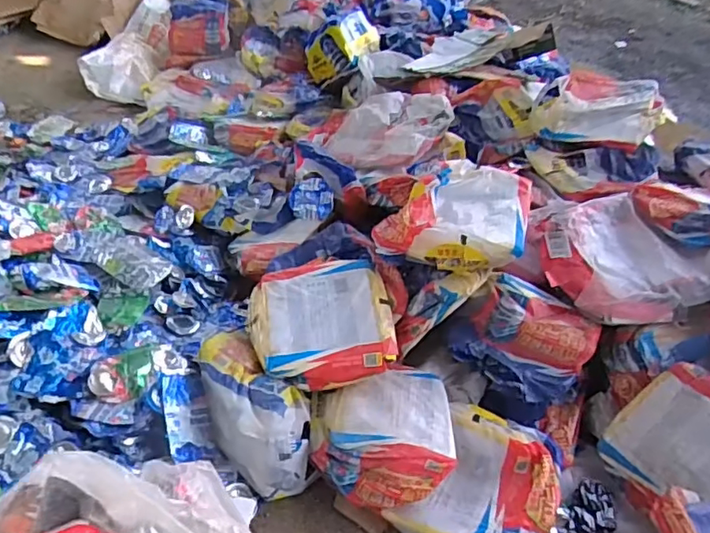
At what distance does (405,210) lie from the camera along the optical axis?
1088 mm

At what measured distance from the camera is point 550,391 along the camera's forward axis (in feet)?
3.196

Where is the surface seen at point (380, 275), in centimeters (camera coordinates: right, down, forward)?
(4.9, 1.8, 110.7)

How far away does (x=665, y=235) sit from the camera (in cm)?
110.0

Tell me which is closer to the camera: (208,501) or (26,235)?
(208,501)

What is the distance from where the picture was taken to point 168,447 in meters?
0.942

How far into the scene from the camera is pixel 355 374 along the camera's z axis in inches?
38.80

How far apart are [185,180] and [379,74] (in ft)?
2.155

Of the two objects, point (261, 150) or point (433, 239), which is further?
point (261, 150)

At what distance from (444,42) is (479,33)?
11.7 cm

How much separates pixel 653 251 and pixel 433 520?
0.636 metres

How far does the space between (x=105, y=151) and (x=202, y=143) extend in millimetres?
302

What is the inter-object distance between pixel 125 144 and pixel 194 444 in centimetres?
112.4

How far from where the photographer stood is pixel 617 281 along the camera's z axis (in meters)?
1.023

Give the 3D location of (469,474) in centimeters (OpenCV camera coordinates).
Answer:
(18.8, 34.2, 94.0)

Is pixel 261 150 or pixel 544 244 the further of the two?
pixel 261 150

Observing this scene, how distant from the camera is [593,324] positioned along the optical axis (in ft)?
3.402

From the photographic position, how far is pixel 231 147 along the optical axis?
1723mm

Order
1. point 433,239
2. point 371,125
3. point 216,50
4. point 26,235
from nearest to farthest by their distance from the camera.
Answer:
point 433,239 < point 26,235 < point 371,125 < point 216,50

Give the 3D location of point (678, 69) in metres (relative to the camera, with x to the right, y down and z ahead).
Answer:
(1.407, -0.854, 2.478)

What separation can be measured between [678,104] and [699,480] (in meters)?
1.977

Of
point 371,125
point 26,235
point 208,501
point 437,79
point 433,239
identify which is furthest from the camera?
point 437,79

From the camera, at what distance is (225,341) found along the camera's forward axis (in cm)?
103.4
